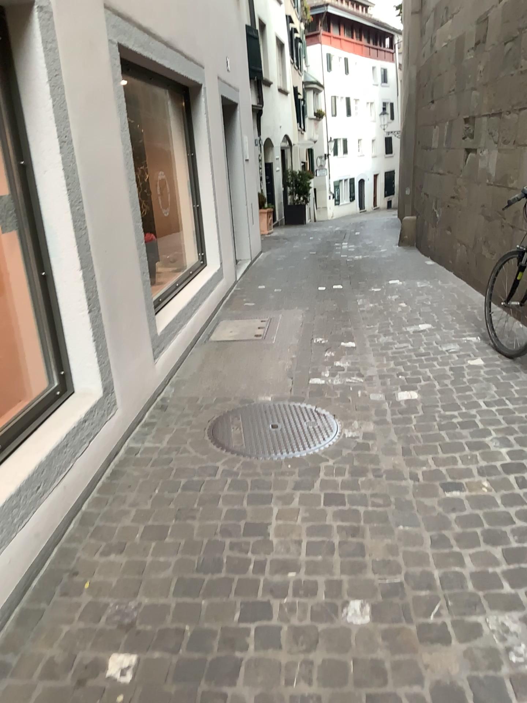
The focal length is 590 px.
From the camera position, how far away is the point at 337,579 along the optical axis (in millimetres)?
2059

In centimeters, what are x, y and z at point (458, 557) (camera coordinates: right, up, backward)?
(70, -75, -211)

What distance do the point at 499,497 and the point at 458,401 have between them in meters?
0.99

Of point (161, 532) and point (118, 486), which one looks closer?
point (161, 532)

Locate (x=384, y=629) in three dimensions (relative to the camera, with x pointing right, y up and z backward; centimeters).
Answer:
(37, -87, -183)

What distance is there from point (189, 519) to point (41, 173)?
161 cm

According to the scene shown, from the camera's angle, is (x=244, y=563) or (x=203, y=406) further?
(x=203, y=406)

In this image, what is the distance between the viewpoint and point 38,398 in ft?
8.93

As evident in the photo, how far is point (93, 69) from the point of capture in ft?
9.41

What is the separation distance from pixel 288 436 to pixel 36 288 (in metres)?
1.45

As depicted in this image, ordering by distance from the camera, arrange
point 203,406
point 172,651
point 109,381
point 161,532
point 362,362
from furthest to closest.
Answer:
point 362,362
point 203,406
point 109,381
point 161,532
point 172,651

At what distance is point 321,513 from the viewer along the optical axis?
2.43m

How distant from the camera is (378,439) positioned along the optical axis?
302cm

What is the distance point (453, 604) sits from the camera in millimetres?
1902

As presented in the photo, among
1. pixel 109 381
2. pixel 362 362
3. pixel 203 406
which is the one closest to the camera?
pixel 109 381

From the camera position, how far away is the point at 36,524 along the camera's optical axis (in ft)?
7.05

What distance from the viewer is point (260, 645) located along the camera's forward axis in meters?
1.81

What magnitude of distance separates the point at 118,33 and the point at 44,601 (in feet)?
9.65

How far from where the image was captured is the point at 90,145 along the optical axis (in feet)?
9.37

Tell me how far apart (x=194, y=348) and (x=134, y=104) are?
6.13ft

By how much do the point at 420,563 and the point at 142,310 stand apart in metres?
2.10

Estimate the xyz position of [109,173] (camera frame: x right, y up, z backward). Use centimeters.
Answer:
(-79, 90, -300)
